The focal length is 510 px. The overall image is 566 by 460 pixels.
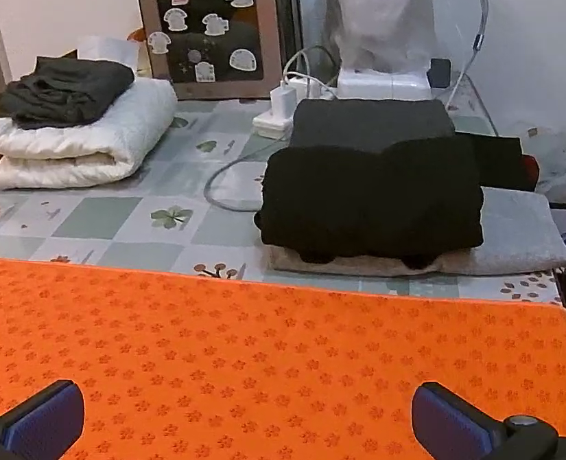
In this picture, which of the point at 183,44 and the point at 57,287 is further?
the point at 183,44

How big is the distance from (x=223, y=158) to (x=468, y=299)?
0.43 m

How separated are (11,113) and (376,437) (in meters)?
0.69

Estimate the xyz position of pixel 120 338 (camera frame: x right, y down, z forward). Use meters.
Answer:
(-0.152, 0.101, 0.454)

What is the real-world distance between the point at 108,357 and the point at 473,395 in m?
0.32

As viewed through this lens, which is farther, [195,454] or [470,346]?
[470,346]

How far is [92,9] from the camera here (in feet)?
3.77

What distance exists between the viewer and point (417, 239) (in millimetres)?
457

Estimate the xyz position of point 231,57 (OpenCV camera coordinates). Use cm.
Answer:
(-9.4, -32.8, 92.9)

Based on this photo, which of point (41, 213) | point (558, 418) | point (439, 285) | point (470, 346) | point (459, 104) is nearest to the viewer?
point (558, 418)

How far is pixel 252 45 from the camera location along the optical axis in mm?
908

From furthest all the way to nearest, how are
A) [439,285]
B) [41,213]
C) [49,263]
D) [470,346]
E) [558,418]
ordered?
1. [41,213]
2. [49,263]
3. [439,285]
4. [470,346]
5. [558,418]

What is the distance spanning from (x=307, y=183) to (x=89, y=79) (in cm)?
41.6

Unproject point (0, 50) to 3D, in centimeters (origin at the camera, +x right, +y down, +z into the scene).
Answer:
(-80.5, -53.6, 125.2)

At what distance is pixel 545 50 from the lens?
100.2 centimetres

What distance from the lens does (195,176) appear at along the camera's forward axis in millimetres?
711

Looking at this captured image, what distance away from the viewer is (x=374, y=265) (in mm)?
491

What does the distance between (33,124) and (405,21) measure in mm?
581

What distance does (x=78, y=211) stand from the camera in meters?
0.66

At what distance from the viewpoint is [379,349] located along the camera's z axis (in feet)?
1.38

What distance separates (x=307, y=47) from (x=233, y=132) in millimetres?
371

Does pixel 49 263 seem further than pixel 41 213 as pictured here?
No

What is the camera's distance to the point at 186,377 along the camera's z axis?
0.41 metres
